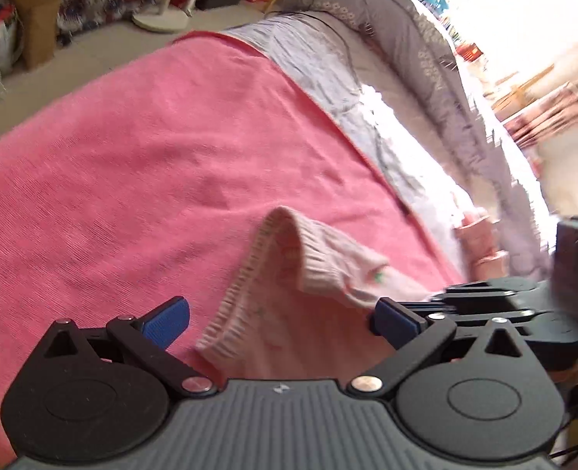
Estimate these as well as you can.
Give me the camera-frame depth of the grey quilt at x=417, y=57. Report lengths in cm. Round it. 74 cm
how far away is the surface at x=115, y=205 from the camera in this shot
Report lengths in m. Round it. 0.17 m
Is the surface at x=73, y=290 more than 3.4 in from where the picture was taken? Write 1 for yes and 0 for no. 1
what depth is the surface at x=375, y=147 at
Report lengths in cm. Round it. 50 cm
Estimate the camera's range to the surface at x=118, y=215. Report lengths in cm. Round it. 17 cm
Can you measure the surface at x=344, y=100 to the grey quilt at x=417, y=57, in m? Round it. 0.50 m
